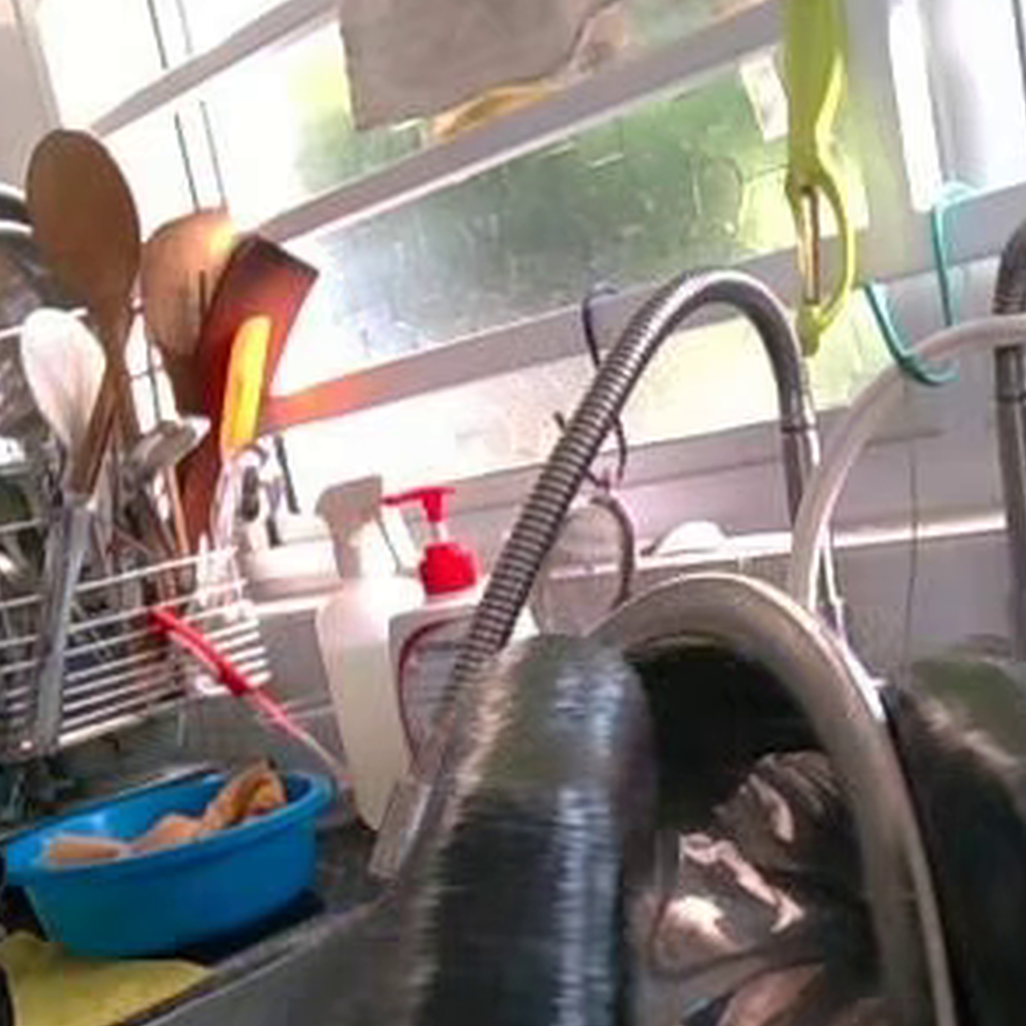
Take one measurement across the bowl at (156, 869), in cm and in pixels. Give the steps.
Physical size ~ 13.5 cm
Edges: (32, 899), (314, 833)
Size in pixels = sqrt((314 - 32)**2 + (899 - 833)**2) = 290 px
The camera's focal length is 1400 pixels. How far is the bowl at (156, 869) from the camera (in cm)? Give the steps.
Depth = focal length * physical size / size in pixels = 1400 * 13.5 / 290 = 65.2 cm
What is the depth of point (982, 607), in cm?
55.2
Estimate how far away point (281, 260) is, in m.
0.848
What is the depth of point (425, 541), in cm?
76.1
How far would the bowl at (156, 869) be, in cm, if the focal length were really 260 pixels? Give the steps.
Depth = focal length * physical size / size in pixels = 260 * 13.5 / 290 = 12.1 cm
